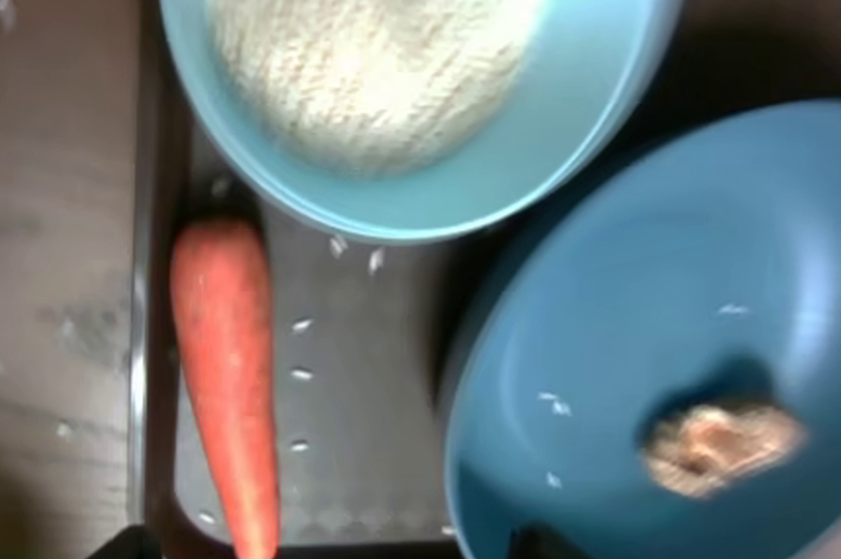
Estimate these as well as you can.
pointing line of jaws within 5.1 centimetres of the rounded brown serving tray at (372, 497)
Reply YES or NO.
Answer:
NO
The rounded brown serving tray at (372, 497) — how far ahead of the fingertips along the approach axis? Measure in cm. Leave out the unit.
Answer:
12.7
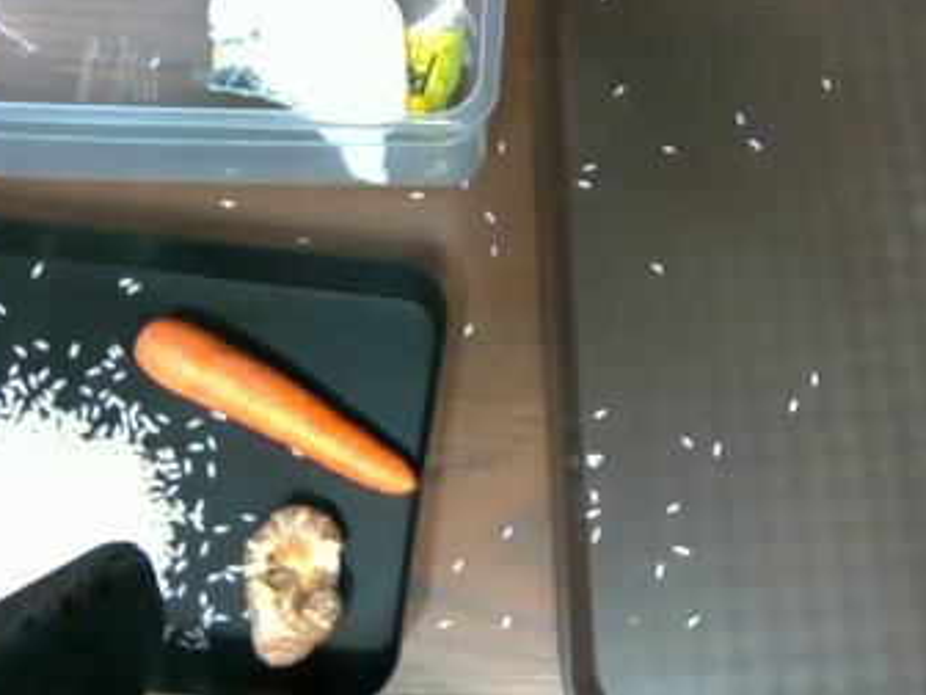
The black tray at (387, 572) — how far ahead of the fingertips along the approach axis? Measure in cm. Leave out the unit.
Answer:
22.9
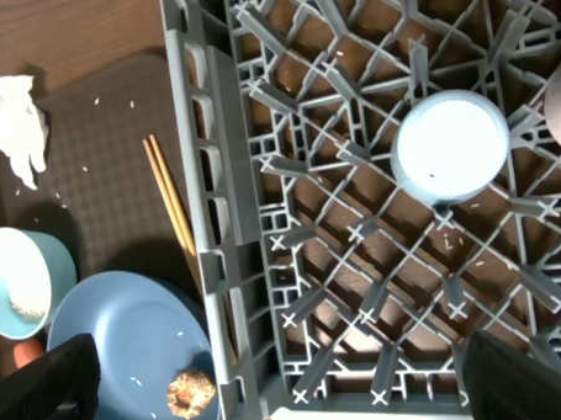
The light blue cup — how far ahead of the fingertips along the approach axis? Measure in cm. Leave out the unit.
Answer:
13.9
